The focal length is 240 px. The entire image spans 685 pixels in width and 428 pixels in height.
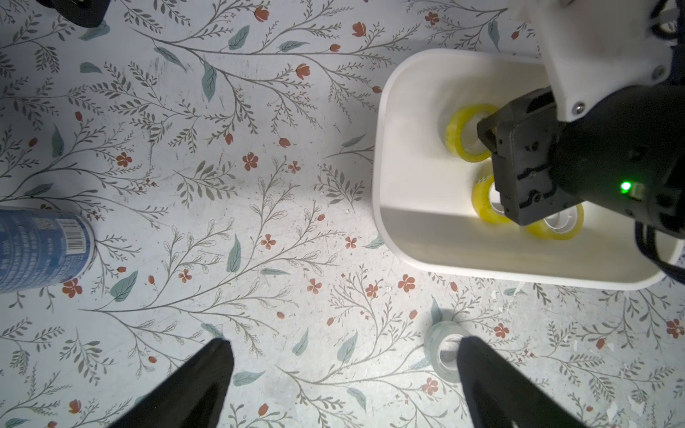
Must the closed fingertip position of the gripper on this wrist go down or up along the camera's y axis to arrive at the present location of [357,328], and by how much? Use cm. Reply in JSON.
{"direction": "down", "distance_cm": 5.8}

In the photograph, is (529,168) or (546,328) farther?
(546,328)

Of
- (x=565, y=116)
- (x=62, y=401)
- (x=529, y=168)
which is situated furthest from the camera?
(x=62, y=401)

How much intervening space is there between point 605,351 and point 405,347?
0.673 feet

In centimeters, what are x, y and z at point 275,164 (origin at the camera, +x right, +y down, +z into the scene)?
(-6.9, -4.8, 25.0)

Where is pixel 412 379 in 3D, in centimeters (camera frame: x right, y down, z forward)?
(7.0, 15.5, 23.9)

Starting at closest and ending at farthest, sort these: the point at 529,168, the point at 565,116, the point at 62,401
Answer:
the point at 565,116, the point at 529,168, the point at 62,401

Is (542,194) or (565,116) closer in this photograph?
(565,116)

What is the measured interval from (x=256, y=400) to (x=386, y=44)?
0.369 metres

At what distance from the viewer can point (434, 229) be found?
246mm

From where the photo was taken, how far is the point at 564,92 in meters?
0.119

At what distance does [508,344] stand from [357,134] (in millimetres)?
253

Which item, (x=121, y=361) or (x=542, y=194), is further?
(x=121, y=361)

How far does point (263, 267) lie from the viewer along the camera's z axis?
0.799 ft

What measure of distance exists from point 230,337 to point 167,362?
0.065 meters

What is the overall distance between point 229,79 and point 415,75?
0.189 m

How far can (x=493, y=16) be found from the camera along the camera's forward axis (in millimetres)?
266

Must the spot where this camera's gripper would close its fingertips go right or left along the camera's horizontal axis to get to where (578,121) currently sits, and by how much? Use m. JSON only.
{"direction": "right", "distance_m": 0.120}

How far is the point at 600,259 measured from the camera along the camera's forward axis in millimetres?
211

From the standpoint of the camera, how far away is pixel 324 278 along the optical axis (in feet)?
0.801

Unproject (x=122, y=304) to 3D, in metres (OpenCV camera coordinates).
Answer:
(-0.218, 0.085, 0.238)

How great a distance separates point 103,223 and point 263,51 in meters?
0.233

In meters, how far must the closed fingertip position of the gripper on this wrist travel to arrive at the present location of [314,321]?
0.157

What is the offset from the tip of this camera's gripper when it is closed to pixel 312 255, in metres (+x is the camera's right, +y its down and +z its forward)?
(-0.030, -0.011, 0.150)

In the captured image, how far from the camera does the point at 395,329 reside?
0.242 meters

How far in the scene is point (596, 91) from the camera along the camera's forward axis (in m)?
0.114

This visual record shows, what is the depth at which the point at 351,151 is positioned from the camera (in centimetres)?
25.3
